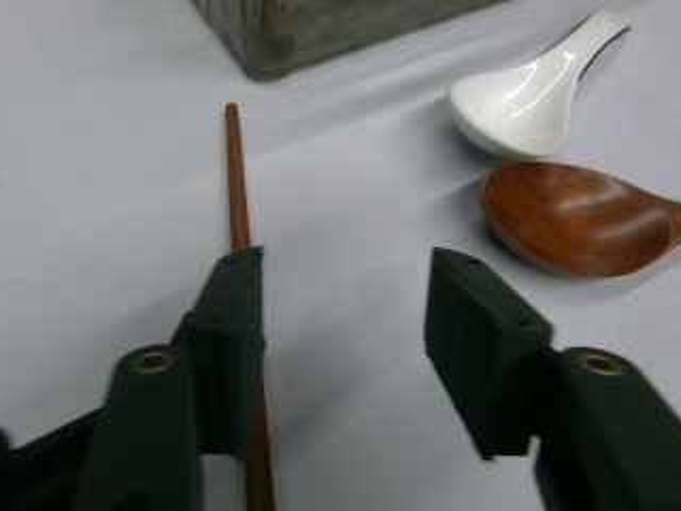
> Guess how far pixel (224,350) is from the lens.
0.071 m
> What's the distance to pixel (520,75) from the camera position?
0.184 m
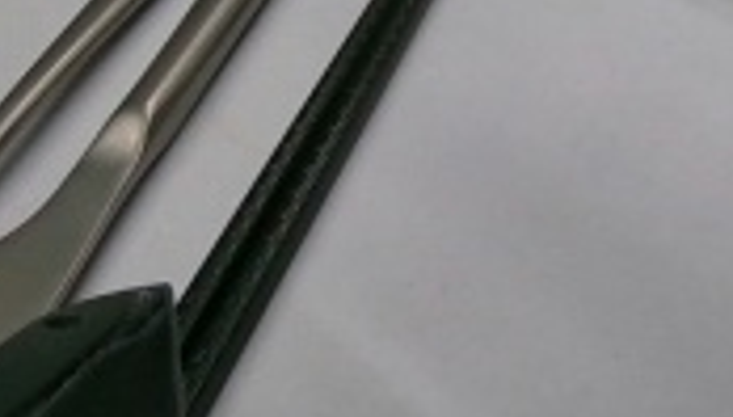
> Guess how far pixel (368,90) is from the lens.
0.172 m
> What's the distance to pixel (149,124) from the camera position?
0.175 m
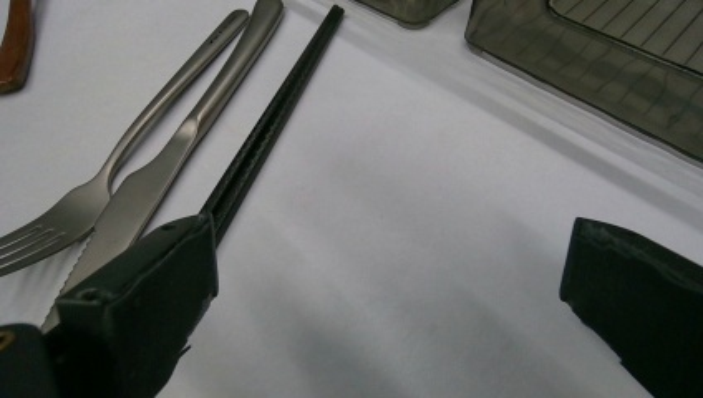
> Guess how far pixel (538,309) is from the lens.
0.116 m
> What's the distance to pixel (373,173) from the camera position?
0.149 m
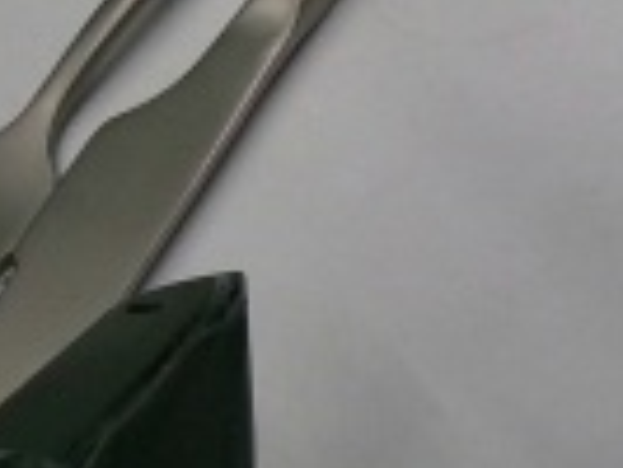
> Guess how far pixel (194,269) is from the lens.
0.148 m
> What's the distance to pixel (217,343) from the camera position?
0.088 m
